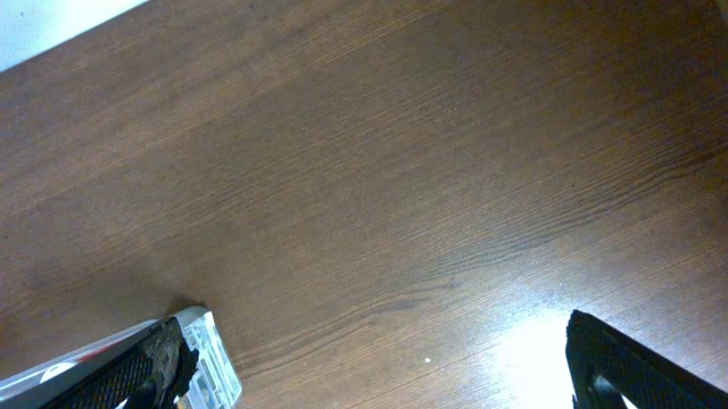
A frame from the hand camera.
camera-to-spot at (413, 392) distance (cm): 39.1
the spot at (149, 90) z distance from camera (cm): 39.9
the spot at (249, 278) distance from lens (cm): 39.5
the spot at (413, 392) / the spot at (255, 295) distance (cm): 19.8
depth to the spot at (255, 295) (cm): 39.4
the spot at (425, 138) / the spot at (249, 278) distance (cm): 24.1
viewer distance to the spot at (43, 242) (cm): 39.9
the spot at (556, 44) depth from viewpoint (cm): 39.0
